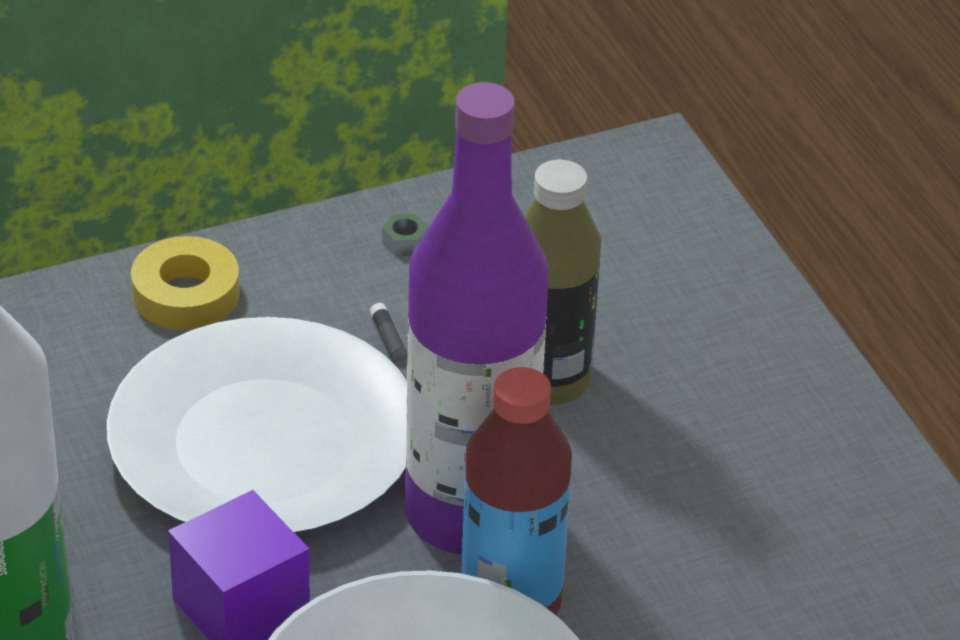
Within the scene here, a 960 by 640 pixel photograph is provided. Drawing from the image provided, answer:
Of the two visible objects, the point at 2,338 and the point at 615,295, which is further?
the point at 615,295

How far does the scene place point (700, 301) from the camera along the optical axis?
1853 mm

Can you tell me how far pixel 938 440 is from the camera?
9.658ft

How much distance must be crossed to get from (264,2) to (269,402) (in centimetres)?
51.8

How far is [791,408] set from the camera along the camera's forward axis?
70.19 inches

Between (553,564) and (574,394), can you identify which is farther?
(574,394)

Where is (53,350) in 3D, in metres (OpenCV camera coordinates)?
(-0.263, 0.019, 1.803)

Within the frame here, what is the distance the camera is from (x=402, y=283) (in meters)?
1.858

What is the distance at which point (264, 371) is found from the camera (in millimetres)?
1785

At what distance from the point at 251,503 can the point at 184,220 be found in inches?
27.70

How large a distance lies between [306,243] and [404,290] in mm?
77

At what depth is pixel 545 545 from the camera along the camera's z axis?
160.0 centimetres

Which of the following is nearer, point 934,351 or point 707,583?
point 707,583

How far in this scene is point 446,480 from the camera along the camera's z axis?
1648 mm

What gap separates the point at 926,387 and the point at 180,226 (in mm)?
991

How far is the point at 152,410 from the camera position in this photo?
1750 millimetres

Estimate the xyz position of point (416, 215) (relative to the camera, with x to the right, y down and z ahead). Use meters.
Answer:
(-0.041, -0.067, 1.887)

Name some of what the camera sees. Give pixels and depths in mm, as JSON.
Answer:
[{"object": "block", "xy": [238, 570], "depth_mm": 1595}]
